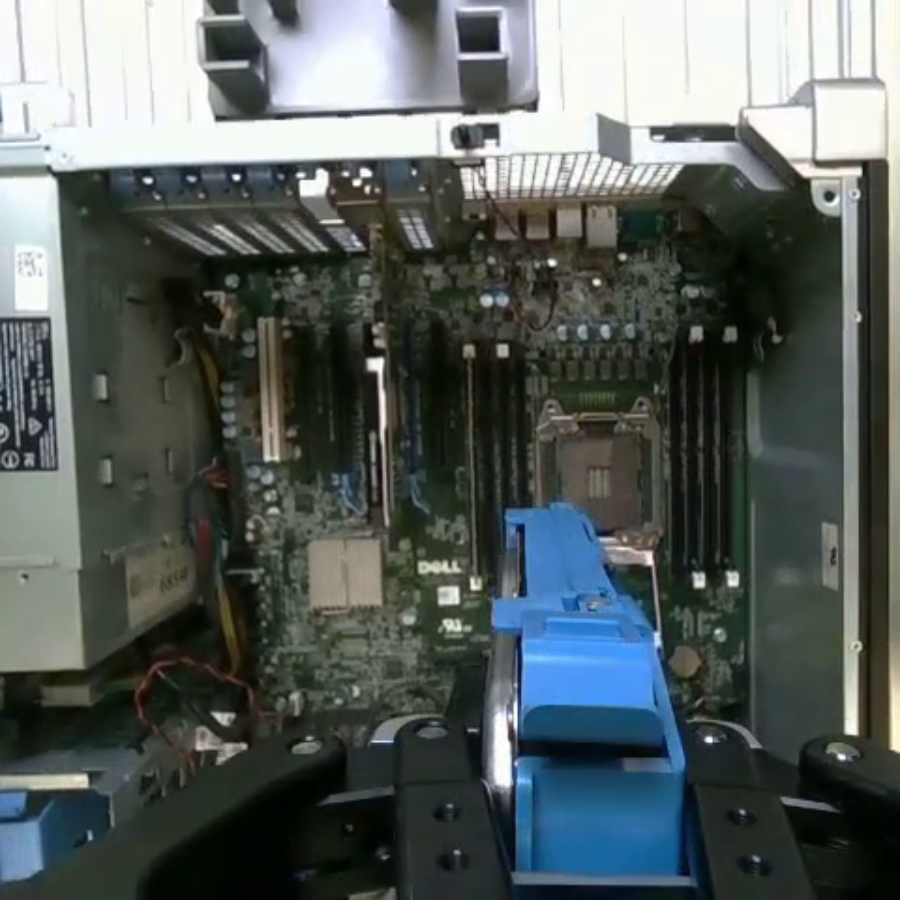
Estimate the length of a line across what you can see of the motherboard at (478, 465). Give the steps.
Physical size ≈ 25.3 cm
Opposite edges: (475, 241), (482, 648)
Apparent size = √((482 − 475)² + (648 − 241)²) = 407 px
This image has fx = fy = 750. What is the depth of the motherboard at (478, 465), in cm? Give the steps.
Distance = focal length × physical size ÷ apparent size = 750 × 25.3 ÷ 407 = 46.6 cm
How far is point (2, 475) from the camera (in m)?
0.312
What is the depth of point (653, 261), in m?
0.454
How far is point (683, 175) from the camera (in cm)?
35.1
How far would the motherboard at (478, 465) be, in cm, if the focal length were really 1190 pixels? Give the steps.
Distance = focal length × physical size ÷ apparent size = 1190 × 25.3 ÷ 407 = 74.0 cm
